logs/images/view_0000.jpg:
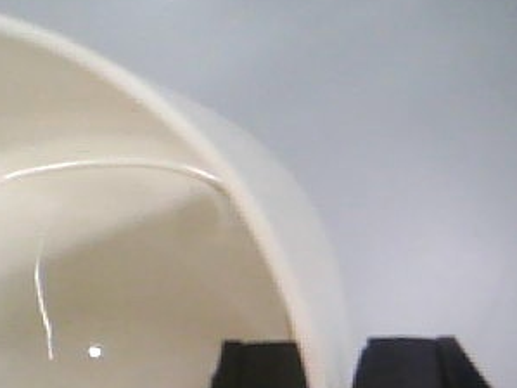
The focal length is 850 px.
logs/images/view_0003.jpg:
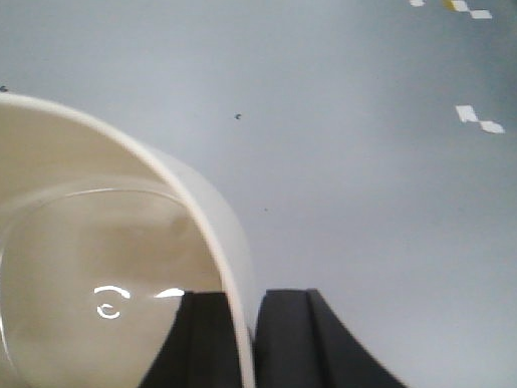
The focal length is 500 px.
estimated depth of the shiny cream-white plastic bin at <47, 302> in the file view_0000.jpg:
0.226 meters.
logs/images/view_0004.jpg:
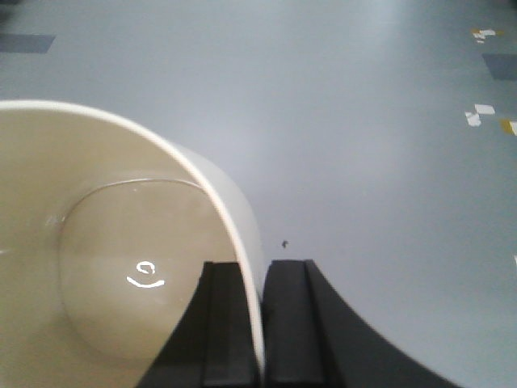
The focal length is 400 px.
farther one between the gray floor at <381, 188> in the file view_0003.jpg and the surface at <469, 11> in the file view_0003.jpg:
The surface at <469, 11> in the file view_0003.jpg.
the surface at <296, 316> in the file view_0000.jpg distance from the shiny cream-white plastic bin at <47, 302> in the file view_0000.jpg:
0.120 meters.
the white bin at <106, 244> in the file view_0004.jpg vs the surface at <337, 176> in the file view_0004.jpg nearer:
The white bin at <106, 244> in the file view_0004.jpg.
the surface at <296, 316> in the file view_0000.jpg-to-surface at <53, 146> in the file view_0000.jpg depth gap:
0.082 meters.
